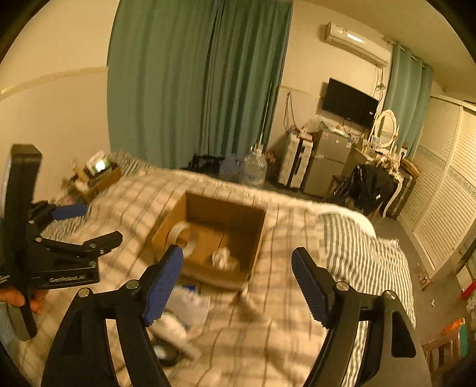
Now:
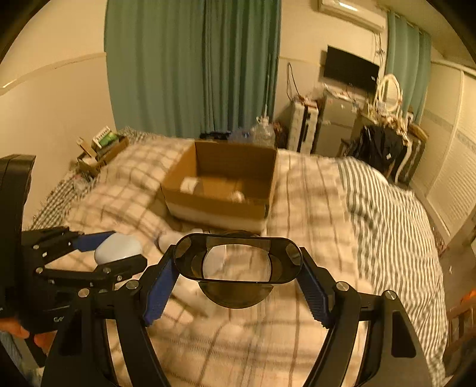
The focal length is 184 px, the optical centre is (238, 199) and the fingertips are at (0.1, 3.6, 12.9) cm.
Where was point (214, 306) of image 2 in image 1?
[198, 353]
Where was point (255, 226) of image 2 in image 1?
[238, 286]
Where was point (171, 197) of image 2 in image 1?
[159, 252]
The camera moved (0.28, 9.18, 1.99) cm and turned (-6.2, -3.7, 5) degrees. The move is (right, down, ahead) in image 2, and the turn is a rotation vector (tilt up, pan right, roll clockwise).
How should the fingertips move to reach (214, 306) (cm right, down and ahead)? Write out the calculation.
Match in image 1: (198, 353)
Lens distortion: too large to triangulate
Depth by eye ~ 23.1 cm
Right of the camera ~ -3.4 cm
Down from the camera ~ 15.3 cm
Offset = (right, down, depth) - fingertips = (-3.4, 15.3, 23.1) - (0.1, 3.6, 12.9) = (-3.5, 11.7, 10.2) cm
Is that point where the fingertips would close? no
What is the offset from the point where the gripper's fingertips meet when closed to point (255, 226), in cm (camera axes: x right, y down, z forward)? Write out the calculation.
Match in image 1: (238, 286)
Lens distortion: too large to triangulate
Depth by eye ~ 35.8 cm
Right of the camera ~ 3.5 cm
Down from the camera ~ 5.1 cm
Offset = (right, down, depth) - fingertips = (3.5, 5.1, 35.8) - (0.1, 3.6, 12.9) = (3.4, 1.5, 22.9) cm
Is that point where the fingertips would close? no
